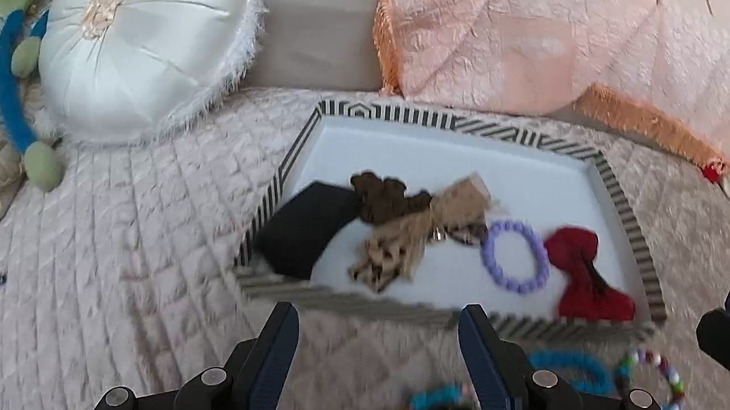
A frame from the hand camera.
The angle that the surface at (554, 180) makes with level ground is 2 degrees.
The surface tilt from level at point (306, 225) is 23 degrees.
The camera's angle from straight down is 46 degrees.
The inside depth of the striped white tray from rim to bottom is 0.032 m.
